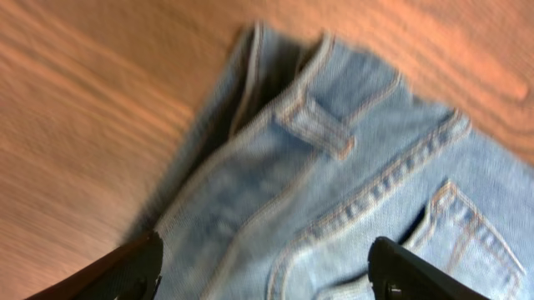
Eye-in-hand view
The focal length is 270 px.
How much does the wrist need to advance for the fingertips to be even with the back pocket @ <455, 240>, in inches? 1.7 in.
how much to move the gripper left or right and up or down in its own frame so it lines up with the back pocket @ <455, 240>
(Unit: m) The gripper should go 0.106 m to the right and 0.040 m down.
